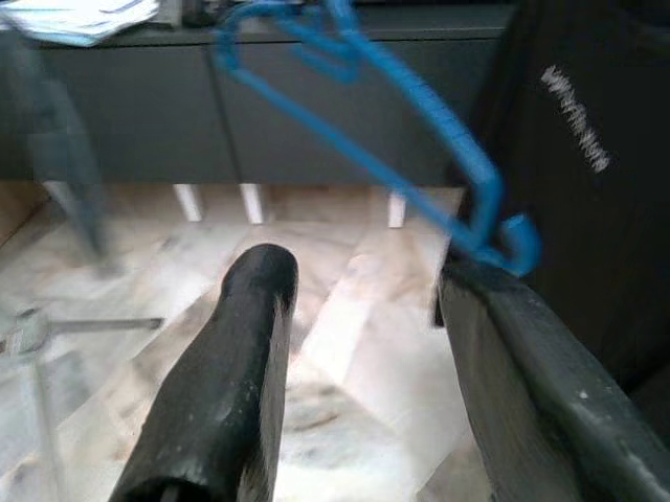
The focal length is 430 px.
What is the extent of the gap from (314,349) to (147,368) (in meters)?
0.363

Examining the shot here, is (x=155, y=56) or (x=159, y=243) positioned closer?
(x=155, y=56)

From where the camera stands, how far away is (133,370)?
90.7 centimetres

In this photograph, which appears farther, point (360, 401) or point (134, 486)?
point (360, 401)

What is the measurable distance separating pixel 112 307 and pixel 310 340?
50.2 cm

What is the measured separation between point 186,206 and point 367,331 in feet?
2.077

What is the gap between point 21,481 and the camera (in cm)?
75.8

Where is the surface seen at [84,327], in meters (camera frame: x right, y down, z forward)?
(-0.459, 0.135, 0.757)

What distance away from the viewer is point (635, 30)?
0.825 feet

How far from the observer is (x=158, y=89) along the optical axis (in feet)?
2.795

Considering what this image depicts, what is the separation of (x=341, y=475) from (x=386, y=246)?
0.583m

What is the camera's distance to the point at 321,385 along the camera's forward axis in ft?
2.849

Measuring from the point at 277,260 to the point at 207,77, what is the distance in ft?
2.768

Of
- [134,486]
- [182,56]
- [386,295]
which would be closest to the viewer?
[134,486]

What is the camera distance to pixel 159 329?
0.977 metres

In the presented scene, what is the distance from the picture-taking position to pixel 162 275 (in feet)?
3.611

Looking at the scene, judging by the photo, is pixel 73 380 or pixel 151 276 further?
pixel 151 276

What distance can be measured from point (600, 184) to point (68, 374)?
1027mm

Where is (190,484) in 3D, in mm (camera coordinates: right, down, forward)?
(-22, 35, 63)

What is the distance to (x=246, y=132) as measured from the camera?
901mm

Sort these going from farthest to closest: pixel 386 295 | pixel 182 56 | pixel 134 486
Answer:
pixel 386 295 > pixel 182 56 > pixel 134 486

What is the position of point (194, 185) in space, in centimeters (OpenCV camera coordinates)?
(-40.6, -18.8, 118.5)

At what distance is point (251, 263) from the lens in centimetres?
9.0
